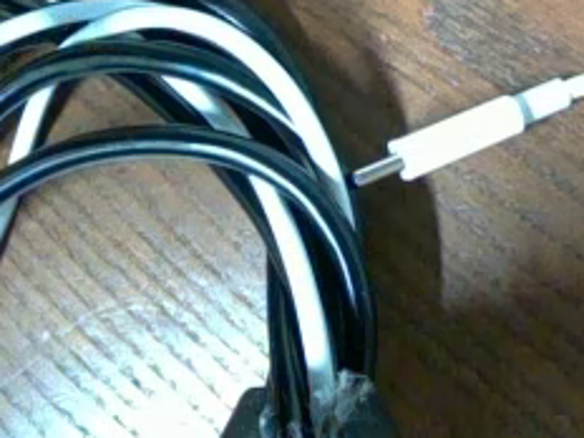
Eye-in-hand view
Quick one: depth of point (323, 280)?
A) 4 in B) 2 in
A
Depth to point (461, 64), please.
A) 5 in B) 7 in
A
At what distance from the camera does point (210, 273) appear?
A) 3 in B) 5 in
B
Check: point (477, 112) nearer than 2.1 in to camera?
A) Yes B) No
B
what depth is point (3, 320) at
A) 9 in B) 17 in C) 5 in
C
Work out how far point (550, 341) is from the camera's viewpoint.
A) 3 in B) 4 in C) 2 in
B
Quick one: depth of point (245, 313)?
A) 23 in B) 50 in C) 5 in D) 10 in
C
